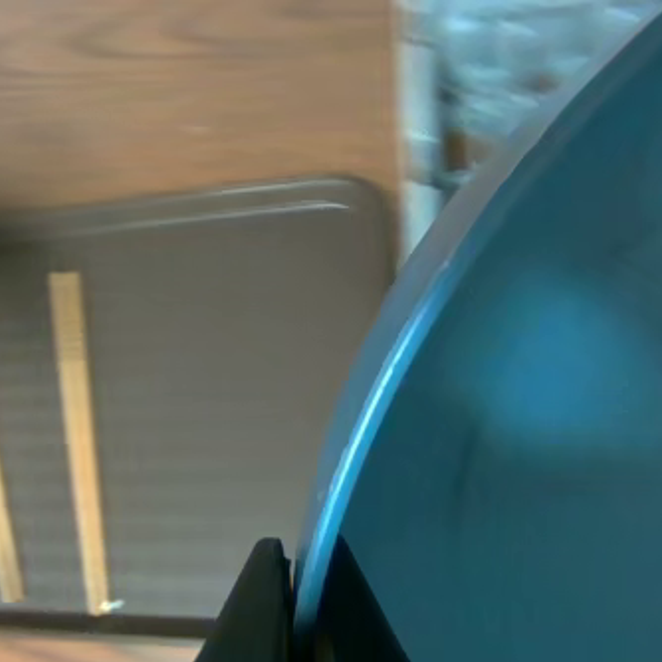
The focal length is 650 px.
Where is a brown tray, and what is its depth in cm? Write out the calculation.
Position in the image: (234, 274)
Edge pixels: (86, 629), (116, 205)
Size in pixels = √((116 − 86)² + (629 − 205)²) = 425 px
Real size ≈ 29.7 cm
Distance = focal length × real size / size in pixels = 650 × 29.7 / 425 = 45.4 cm
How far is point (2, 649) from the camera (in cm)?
38.9
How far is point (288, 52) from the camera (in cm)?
51.7
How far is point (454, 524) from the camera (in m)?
0.119
